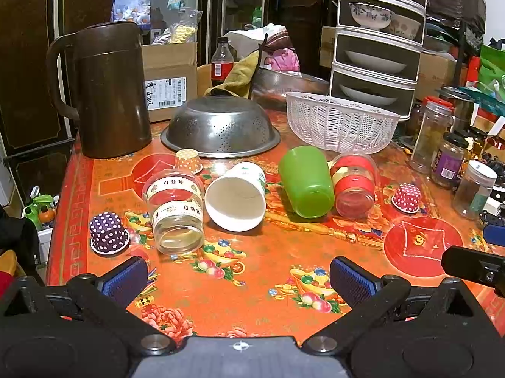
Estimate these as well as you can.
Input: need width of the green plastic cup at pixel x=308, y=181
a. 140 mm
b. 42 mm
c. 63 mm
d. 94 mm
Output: c.
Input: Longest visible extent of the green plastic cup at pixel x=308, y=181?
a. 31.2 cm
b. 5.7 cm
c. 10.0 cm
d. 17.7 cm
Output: c.
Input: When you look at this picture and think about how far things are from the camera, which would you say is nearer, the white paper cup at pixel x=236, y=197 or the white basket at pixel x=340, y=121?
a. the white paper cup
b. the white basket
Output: a.
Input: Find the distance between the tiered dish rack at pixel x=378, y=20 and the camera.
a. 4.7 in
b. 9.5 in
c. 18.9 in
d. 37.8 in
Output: c.
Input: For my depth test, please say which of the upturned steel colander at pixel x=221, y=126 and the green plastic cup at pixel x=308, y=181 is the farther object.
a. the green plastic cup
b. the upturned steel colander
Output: b.
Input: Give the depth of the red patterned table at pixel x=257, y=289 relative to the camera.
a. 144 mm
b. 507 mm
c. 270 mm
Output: c.
